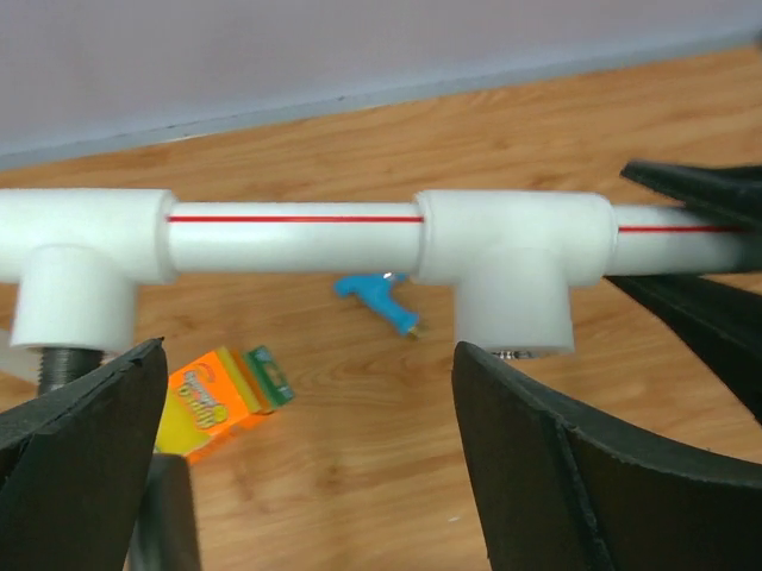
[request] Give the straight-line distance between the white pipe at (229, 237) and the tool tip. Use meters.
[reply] Estimated at 0.049 m.
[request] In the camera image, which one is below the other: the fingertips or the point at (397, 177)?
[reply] In the camera image, the fingertips are below the point at (397, 177).
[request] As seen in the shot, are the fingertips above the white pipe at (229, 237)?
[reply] No.
